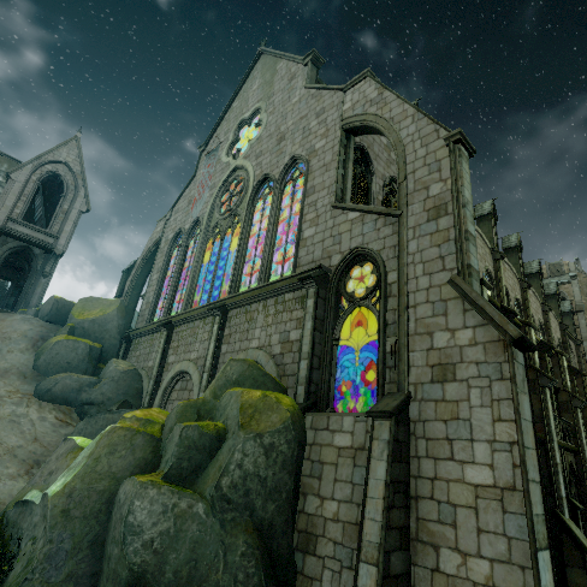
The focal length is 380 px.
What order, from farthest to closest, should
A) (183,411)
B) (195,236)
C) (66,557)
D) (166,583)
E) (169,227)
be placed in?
1. (169,227)
2. (195,236)
3. (183,411)
4. (66,557)
5. (166,583)

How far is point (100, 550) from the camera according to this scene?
9302mm

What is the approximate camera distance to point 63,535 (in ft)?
31.0

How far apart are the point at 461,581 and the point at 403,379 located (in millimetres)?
4168

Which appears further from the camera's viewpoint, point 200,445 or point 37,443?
point 37,443

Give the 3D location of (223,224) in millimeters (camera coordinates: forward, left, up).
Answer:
(21797, 3918, 3944)

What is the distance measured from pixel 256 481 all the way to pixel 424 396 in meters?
4.40

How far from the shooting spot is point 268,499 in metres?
8.71

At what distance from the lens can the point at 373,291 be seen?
474 inches

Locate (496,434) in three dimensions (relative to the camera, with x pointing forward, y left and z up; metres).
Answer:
(7.93, -4.24, -2.93)

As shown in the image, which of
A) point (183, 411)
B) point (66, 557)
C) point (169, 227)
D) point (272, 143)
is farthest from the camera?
point (169, 227)

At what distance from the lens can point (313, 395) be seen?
38.7ft

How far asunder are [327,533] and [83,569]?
555 cm

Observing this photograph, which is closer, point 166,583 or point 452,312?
point 166,583

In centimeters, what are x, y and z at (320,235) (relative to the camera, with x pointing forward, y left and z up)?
(1479, -108, 228)

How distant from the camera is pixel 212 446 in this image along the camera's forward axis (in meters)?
9.48

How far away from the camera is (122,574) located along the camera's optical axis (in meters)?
8.01

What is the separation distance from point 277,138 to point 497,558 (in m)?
19.4

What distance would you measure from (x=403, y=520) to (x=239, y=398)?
472 cm

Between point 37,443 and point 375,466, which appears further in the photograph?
point 37,443

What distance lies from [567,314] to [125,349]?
4688 centimetres

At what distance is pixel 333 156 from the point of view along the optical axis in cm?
1604

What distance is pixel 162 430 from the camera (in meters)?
12.1
